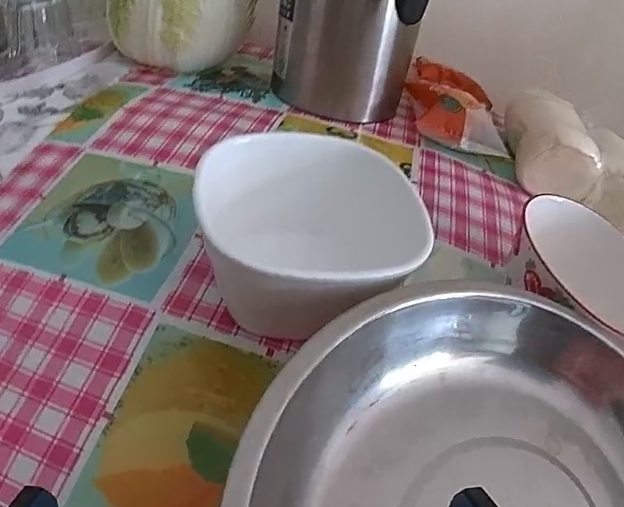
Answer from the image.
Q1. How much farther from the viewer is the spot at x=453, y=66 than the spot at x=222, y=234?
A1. The spot at x=453, y=66 sits 0.348 meters further back.

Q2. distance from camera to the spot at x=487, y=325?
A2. I'd say 0.196 meters.

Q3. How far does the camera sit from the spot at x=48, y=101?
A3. 0.377 meters or so.

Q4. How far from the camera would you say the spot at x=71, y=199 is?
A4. 0.278 meters from the camera.

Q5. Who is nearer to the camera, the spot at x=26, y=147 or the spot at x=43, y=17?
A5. The spot at x=26, y=147 is closer to the camera.

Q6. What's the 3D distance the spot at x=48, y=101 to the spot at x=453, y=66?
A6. ~0.454 meters

